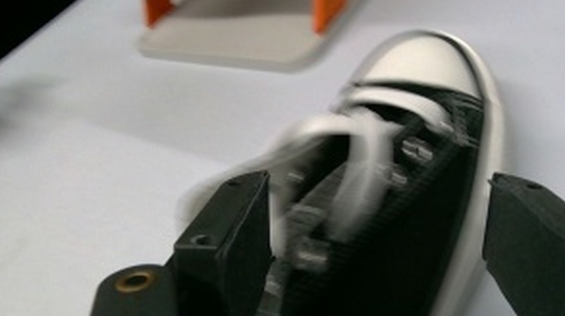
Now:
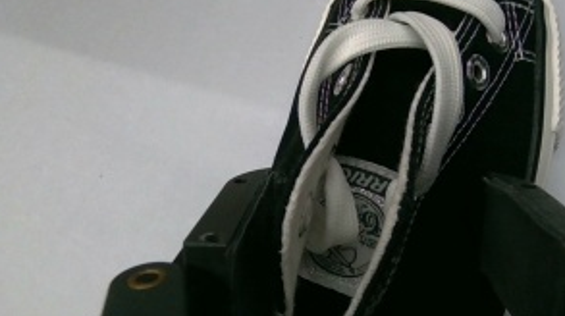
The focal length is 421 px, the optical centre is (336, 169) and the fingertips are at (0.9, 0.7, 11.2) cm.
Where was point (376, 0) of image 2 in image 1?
[347, 102]
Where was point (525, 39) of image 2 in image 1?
[471, 129]
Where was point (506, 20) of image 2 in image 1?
[450, 115]
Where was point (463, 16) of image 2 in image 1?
[406, 112]
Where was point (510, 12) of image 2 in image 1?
[456, 110]
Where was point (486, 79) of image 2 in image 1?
[431, 158]
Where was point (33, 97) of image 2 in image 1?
[132, 178]
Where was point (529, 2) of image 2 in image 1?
[477, 103]
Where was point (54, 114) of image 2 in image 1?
[144, 190]
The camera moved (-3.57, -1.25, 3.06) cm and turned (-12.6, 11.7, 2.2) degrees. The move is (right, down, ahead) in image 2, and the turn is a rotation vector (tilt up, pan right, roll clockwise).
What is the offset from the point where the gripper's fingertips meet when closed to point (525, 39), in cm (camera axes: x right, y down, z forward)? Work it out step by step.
Same point in image 1: (471, 129)
Lens distortion: small
With the camera's turn undone = (471, 129) rotated by (12.6, -11.7, -2.2) degrees = (381, 32)
Shift in x = 381 − 525 = -144 px
Pixels from centre = 381 − 336 = 45 px
Depth = (focal length × move right − pixels from centre × move ahead) / shift = (421 × (-3.57) − 45 × 3.06) / (-144) = (-1502.97 − 137.7) / (-144) = -1640.67 / (-144) = 11.4 cm
Right of the camera = (x − centre x) × depth / focal length = (525 − 336) × 11.4 / 421 = 5.1 cm
Down from the camera = (y − centre y) × depth / focal length = (39 − 169) × 11.4 / 421 = -3.5 cm
From the fingertips = (right, down, depth) − fingertips = (5.1, -3.5, 11.4) − (0.9, 0.7, 11.2) = (4.2, -4.2, 0.2) cm
Between the fingers? no
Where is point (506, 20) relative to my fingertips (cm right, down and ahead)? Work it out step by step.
Same point in image 1: (450, 115)
Lens distortion: small
With the camera's turn undone = (450, 115) rotated by (12.6, -11.7, -2.2) degrees = (361, 17)
Shift in x = 361 − 506 = -145 px
Pixels from centre = 361 − 336 = 25 px
Depth = (focal length × move right − pixels from centre × move ahead) / shift = (421 × (-3.57) − 25 × 3.06) / (-145) = (-1502.97 − 76.5) / (-145) = -1579.47 / (-145) = 10.9 cm
Right of the camera = (x − centre x) × depth / focal length = (506 − 336) × 10.9 / 421 = 4.4 cm
Down from the camera = (y − centre y) × depth / focal length = (20 − 169) × 10.9 / 421 = -3.9 cm
From the fingertips = (right, down, depth) − fingertips = (4.4, -3.9, 10.9) − (0.9, 0.7, 11.2) = (3.5, -4.6, -0.3) cm
Between the fingers? no
